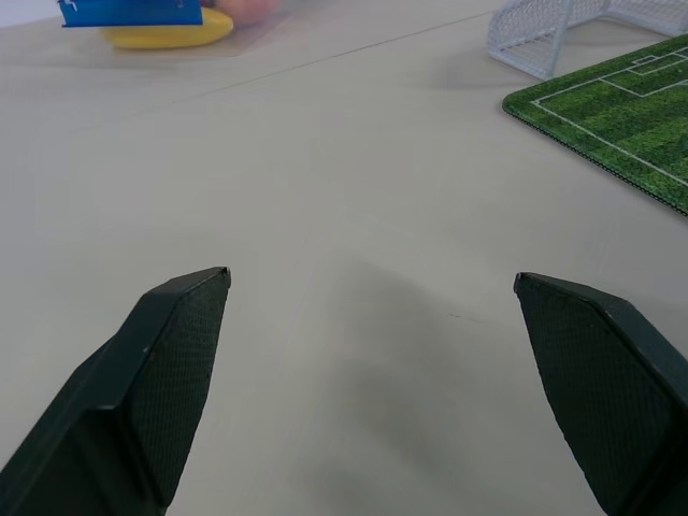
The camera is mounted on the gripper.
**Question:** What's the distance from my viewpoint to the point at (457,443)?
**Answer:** Somewhere near 10.6 centimeters.

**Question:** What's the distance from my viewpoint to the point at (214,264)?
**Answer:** Somewhere near 16.9 centimeters.

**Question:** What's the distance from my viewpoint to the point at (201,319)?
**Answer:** Somewhere near 8.4 centimeters.

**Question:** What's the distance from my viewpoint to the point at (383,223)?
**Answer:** Somewhere near 17.6 centimeters.

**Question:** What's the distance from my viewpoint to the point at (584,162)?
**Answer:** Somewhere near 18.8 centimeters.

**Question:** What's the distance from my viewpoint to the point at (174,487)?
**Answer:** Somewhere near 7.2 centimeters.

